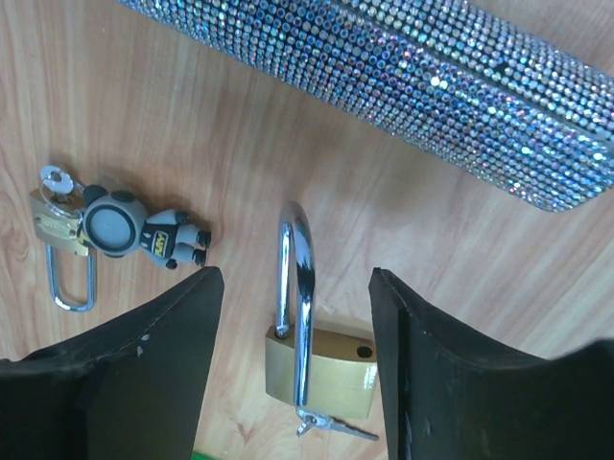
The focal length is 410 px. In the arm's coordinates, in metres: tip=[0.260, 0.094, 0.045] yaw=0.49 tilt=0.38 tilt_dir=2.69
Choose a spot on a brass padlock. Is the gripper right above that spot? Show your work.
Brass padlock: at (328, 368)
Where the gripper would land: (311, 229)
Offset right in the picture ≈ 0.011 m
Offset up in the picture ≈ -0.068 m
Picture right, in the arm's axes = (cos(yaw), sin(yaw)) = (cos(0.49), sin(0.49)) = (0.882, 0.471)
Picture up, in the arm's axes = (-sin(yaw), cos(yaw)) = (-0.471, 0.882)
Move = offset right × picture right + offset up × picture up = 0.011 × (0.882, 0.471) + (-0.068) × (-0.471, 0.882) = (0.042, -0.055) m
Target = tip + move = (0.260, 0.094) + (0.042, -0.055) = (0.302, 0.039) m
Length of the move = √(0.042² + (-0.055)²) = 0.069 m
Lined up (within 0.02 m)? 0.069 ≥ 0.02, so no
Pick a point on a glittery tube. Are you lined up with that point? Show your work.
Glittery tube: at (403, 87)
Where the gripper would land: (311, 229)
Offset right in the picture ≈ 0.032 m
Offset up in the picture ≈ 0.070 m
Picture right, in the arm's axes = (cos(yaw), sin(yaw)) = (cos(0.49), sin(0.49)) = (0.882, 0.471)
Picture up, in the arm's axes = (-sin(yaw), cos(yaw)) = (-0.471, 0.882)
Move = offset right × picture right + offset up × picture up = 0.032 × (0.882, 0.471) + 0.070 × (-0.471, 0.882) = (-0.005, 0.077) m
Target = tip + move = (0.260, 0.094) + (-0.005, 0.077) = (0.255, 0.171) m
Length of the move = √((-0.005)² + 0.077²) = 0.077 m
Lined up (within 0.02 m)? 0.077 ≥ 0.02, so no
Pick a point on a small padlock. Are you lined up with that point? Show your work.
Small padlock: at (64, 235)
Where the gripper would land: (311, 229)
Offset right in the picture ≈ -0.116 m
Offset up in the picture ≈ -0.009 m
Picture right, in the arm's axes = (cos(yaw), sin(yaw)) = (cos(0.49), sin(0.49)) = (0.882, 0.471)
Picture up, in the arm's axes = (-sin(yaw), cos(yaw)) = (-0.471, 0.882)
Move = offset right × picture right + offset up × picture up = -0.116 × (0.882, 0.471) + (-0.009) × (-0.471, 0.882) = (-0.098, -0.063) m
Target = tip + move = (0.260, 0.094) + (-0.098, -0.063) = (0.162, 0.031) m
Length of the move = √((-0.098)² + (-0.063)²) = 0.117 m
Lined up (within 0.02 m)? 0.117 ≥ 0.02, so no
